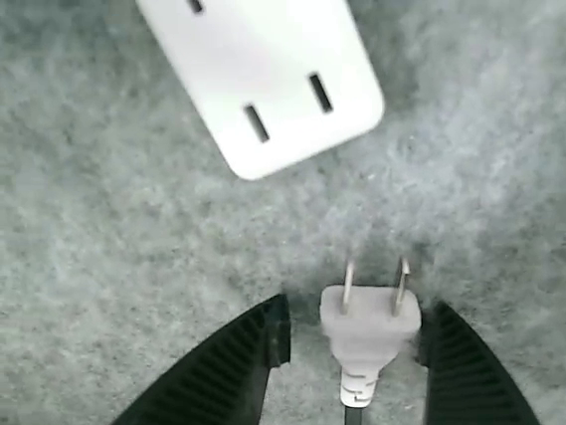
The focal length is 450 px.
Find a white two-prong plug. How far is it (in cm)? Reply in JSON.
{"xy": [370, 320], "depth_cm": 10.5}
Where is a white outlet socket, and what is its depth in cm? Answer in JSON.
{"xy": [270, 81], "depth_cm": 7.2}
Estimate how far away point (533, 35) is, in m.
0.083
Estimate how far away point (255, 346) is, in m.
0.103
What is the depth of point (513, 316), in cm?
11.6
